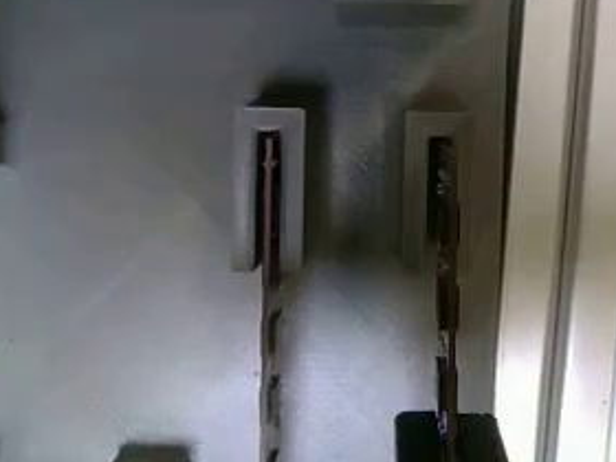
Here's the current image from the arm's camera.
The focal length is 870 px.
How far is the ram located at (445, 273) from the surface at (152, 346)? No need to be exact.
=> 71mm
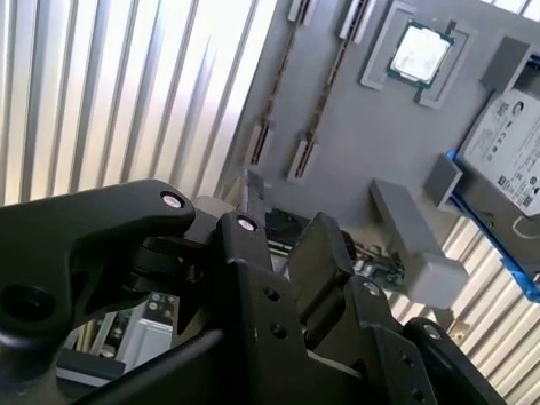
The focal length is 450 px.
How far is the surface at (485, 356) from the ram located at (285, 63)? No need to be exact.
=> 384mm
